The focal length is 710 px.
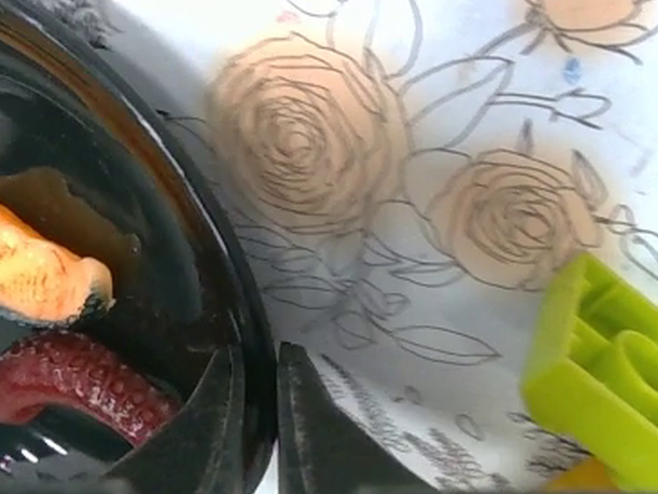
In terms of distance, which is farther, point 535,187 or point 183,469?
point 535,187

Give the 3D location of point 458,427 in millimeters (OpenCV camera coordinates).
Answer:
(27, 38, 151)

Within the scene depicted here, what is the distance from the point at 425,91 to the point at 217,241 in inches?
1.72

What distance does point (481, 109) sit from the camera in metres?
0.12

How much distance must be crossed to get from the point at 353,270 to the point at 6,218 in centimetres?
7.9

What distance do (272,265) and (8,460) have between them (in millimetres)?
114

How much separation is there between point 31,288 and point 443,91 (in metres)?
0.10

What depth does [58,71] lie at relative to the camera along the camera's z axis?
5.05 inches

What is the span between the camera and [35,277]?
0.15 meters

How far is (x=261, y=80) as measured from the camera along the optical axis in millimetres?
131

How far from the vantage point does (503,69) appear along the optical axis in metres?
0.11

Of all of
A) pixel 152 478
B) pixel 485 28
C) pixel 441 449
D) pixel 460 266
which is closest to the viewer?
pixel 152 478

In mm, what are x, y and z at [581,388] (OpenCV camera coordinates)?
(33, 18, 94)

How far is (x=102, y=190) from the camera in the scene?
5.73 inches

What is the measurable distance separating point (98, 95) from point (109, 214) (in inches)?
1.23

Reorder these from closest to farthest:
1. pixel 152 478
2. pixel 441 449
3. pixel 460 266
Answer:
1. pixel 152 478
2. pixel 460 266
3. pixel 441 449

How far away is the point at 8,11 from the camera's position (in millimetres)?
121

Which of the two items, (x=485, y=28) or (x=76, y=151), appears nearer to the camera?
(x=485, y=28)

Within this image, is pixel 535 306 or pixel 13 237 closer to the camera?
pixel 535 306

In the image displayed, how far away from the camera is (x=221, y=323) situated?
14.8 centimetres

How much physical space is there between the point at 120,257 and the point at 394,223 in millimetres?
61

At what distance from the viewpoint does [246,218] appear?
146 millimetres

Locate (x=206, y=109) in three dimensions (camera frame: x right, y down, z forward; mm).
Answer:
(-24, -27, 138)
